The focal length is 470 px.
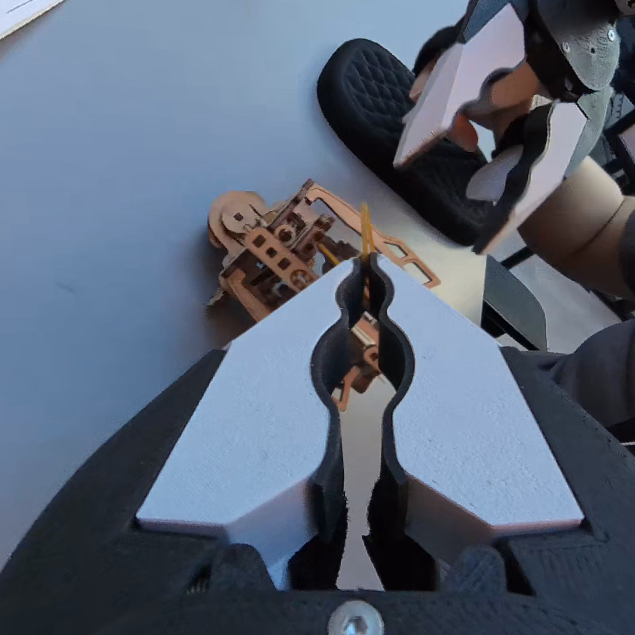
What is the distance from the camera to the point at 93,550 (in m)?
0.07

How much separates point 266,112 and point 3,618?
285 millimetres

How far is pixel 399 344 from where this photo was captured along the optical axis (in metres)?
0.10

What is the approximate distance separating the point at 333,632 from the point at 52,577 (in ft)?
0.12

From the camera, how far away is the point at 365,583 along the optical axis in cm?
22.1

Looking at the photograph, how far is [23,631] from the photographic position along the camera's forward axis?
59 mm

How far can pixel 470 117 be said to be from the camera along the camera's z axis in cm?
28.2

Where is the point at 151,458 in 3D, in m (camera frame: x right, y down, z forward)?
(-0.025, 0.022, 0.078)

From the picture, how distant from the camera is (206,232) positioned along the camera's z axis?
0.24 m

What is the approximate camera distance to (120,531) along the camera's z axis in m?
0.07

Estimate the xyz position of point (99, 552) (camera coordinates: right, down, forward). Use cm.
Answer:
(-2.8, 3.0, 6.6)

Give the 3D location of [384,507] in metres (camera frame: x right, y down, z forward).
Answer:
(0.035, 0.093, 0.232)

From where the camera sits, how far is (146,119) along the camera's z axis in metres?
0.24

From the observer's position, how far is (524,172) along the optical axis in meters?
0.22

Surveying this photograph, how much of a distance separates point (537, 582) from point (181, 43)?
1.003ft
